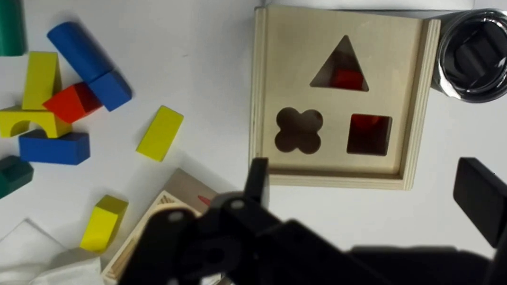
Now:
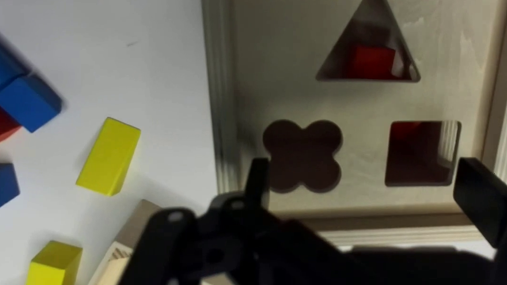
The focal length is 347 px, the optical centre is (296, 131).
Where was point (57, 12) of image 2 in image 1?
[138, 30]
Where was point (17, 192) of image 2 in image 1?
[88, 156]
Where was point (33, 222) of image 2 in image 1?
[96, 179]
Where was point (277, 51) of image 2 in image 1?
[289, 68]
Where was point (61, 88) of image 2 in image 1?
[132, 82]
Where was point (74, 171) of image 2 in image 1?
[133, 142]
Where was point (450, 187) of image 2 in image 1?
[385, 156]
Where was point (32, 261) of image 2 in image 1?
[95, 206]
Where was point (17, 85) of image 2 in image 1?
[106, 77]
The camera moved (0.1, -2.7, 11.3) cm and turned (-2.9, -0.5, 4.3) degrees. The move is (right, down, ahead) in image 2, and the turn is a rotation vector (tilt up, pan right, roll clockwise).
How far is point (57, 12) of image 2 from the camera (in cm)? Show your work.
In image 1: (138, 30)
Lens distortion: small
With the camera's turn undone = (138, 30) rotated by (2.9, 0.5, -4.3) degrees = (131, 23)
Parallax in x = 131 - 57 = 74 px
Pixels from centre = 131 - 296 = -165 px
Depth = (focal length * move right - pixels from centre * move ahead) / parallax = (347 * 0.1 - (-165) * 11.3) / 74 = (34.7 - (-1864.5)) / 74 = 1899.2 / 74 = 25.7 cm
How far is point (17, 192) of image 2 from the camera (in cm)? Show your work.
In image 1: (88, 156)
Lens distortion: small
With the camera's turn undone = (88, 156) rotated by (2.9, 0.5, -4.3) degrees = (95, 154)
Parallax in x = 95 - 17 = 78 px
Pixels from centre = 95 - 296 = -201 px
Depth = (focal length * move right - pixels from centre * move ahead) / parallax = (347 * 0.1 - (-201) * 11.3) / 78 = (34.7 - (-2271.3)) / 78 = 2306 / 78 = 29.6 cm
